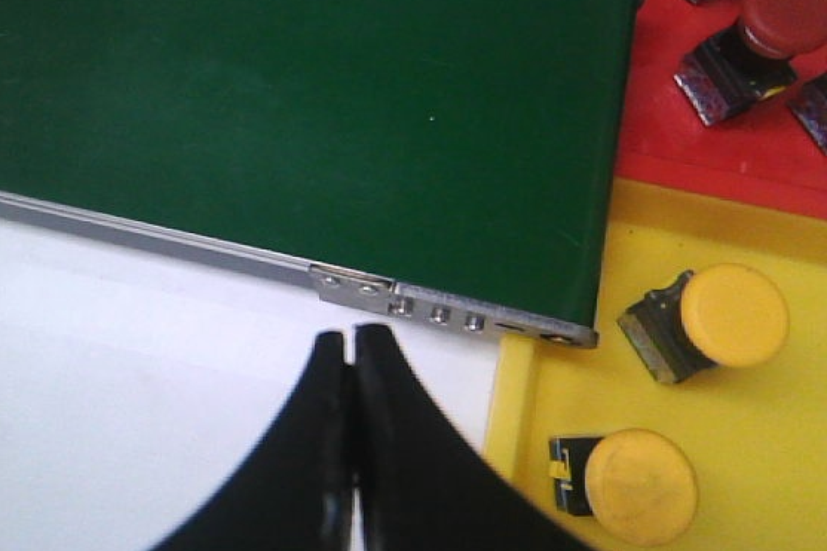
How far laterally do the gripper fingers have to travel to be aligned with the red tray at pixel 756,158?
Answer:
right by 8 inches
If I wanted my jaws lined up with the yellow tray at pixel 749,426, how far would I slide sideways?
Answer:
right by 7 inches
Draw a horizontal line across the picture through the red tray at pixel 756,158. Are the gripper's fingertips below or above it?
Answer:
below
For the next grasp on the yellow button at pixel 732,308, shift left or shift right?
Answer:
right
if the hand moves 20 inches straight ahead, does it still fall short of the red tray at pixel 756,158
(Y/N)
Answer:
N
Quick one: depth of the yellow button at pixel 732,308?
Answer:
approx. 11 inches
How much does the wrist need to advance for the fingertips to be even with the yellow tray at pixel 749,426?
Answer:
approx. 7 inches
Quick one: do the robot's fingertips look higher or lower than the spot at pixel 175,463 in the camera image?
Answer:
higher
